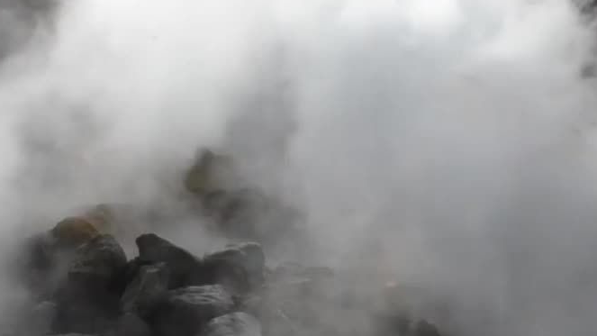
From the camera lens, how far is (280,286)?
7359mm

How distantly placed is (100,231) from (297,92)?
2.82 meters

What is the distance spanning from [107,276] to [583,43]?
12384 mm

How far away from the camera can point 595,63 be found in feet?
57.5

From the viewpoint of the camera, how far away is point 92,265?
7200 mm

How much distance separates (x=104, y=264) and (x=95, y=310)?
39cm

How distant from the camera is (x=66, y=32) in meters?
12.8

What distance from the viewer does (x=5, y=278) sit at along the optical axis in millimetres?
7563

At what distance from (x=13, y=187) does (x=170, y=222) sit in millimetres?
1618

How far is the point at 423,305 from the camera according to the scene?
7.10m

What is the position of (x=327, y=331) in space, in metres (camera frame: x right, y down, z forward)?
(0.23, 1.27, 6.80)

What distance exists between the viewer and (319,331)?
6797mm

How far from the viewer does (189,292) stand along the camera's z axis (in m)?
6.73

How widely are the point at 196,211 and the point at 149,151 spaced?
131cm

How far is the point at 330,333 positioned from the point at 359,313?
13.1 inches

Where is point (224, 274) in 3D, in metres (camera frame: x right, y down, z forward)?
(-0.59, 0.86, 7.16)

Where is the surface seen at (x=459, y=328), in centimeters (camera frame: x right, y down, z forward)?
(130, 129, 693)

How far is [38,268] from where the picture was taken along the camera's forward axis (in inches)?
301
